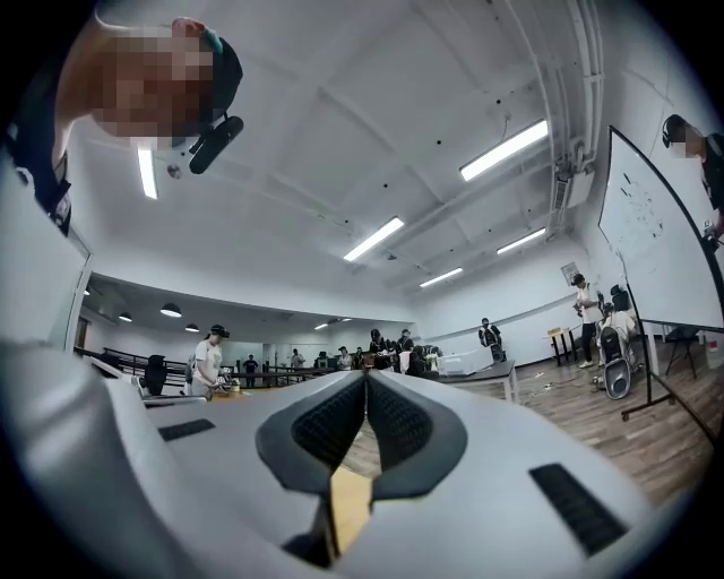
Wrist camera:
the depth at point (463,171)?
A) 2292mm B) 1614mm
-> B)
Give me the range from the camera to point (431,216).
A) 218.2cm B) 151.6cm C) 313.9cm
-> C)
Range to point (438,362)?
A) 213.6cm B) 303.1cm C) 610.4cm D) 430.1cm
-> A)
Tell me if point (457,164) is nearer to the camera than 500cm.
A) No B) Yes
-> B)
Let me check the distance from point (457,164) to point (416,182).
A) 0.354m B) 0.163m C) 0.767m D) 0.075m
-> C)
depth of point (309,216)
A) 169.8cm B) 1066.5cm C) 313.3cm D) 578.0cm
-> C)
